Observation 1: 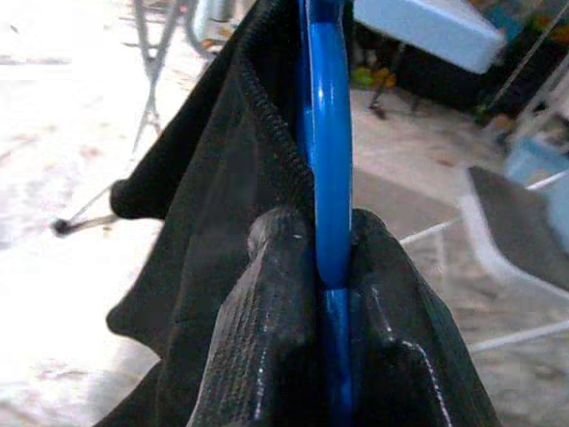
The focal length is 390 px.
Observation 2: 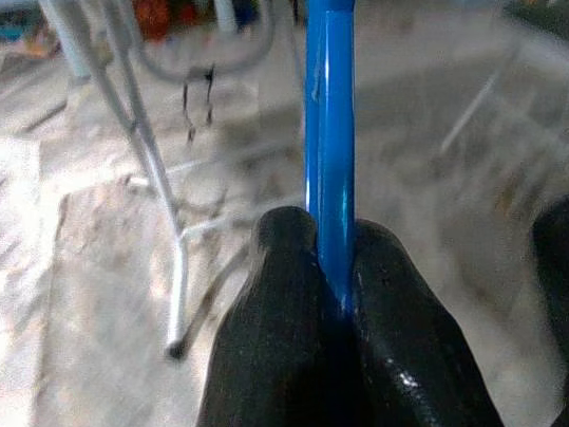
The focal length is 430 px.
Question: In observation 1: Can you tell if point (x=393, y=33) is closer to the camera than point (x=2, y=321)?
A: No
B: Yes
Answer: B

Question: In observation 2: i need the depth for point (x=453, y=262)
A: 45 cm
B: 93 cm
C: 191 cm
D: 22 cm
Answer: B

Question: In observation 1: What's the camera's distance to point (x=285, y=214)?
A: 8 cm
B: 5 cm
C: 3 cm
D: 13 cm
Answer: A

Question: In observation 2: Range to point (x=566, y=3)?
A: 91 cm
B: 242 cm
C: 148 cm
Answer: A

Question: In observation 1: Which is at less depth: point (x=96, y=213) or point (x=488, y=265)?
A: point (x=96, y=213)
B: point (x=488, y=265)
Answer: B

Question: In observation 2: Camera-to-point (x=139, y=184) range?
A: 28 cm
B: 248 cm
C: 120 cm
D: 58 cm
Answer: C

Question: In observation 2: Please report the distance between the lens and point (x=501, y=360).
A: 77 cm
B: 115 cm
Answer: A

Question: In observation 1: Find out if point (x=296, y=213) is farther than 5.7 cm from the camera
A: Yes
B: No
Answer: A

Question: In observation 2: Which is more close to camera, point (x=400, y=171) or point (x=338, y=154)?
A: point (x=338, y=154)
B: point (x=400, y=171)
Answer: A

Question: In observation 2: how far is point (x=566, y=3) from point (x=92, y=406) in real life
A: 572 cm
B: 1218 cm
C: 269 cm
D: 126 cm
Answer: D

